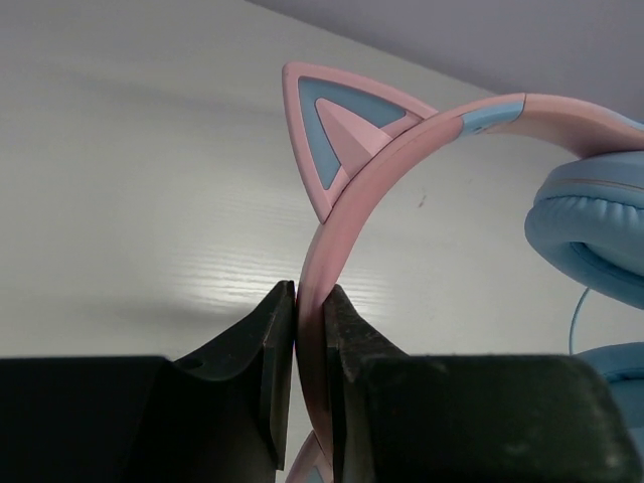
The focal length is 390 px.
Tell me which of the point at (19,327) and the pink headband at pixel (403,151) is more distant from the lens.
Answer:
Farther: the point at (19,327)
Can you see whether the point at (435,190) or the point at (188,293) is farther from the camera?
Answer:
The point at (435,190) is deeper.
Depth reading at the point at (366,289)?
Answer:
Approximately 0.36 metres.
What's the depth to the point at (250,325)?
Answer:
I'd estimate 0.10 metres.
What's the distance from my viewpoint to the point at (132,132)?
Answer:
It's 0.32 metres away.
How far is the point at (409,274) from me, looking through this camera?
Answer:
Approximately 0.39 metres.
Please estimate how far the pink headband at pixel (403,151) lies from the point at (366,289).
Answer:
Best guess: 0.25 metres.
